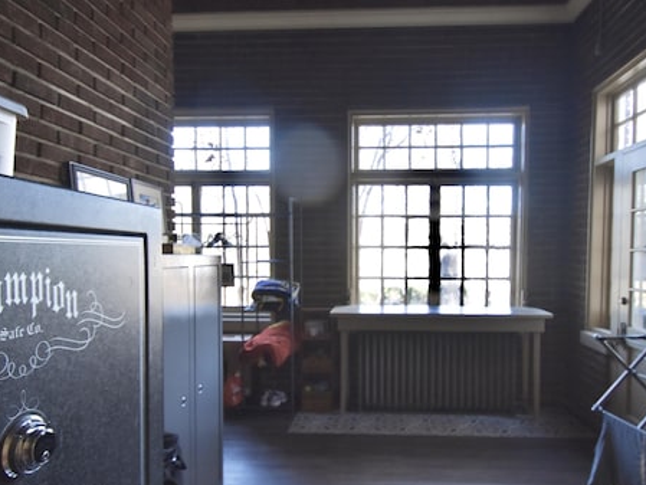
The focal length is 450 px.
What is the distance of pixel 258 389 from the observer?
4316 mm

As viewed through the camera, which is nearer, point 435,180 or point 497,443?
point 497,443

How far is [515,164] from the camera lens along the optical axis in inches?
166

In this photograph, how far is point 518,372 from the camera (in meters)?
3.99

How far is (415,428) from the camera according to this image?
365 centimetres

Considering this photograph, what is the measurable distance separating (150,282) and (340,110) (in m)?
3.64

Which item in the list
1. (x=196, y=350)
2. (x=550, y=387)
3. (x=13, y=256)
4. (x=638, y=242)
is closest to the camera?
(x=13, y=256)

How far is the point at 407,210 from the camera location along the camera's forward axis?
14.5 feet

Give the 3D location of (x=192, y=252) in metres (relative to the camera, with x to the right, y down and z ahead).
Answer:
(-0.75, 0.06, 2.69)

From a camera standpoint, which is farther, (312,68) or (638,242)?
(312,68)

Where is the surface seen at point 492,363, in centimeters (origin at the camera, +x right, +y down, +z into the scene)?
(155, 110, 396)

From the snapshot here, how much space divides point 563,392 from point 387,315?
1.90 metres

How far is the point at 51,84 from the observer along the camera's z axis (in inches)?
77.9

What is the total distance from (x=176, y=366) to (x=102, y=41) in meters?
1.62

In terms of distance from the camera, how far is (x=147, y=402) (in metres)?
0.98

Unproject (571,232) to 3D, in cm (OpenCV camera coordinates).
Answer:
(232, -9, 401)

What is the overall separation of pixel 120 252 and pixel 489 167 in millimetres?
3981

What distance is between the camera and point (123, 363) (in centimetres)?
91

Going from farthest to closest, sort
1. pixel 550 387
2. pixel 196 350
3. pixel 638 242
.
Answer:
pixel 550 387
pixel 638 242
pixel 196 350

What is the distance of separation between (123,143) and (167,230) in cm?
60

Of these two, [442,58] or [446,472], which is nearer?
[446,472]

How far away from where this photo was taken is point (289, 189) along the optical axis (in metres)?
4.43

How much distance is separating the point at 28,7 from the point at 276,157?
2669 millimetres
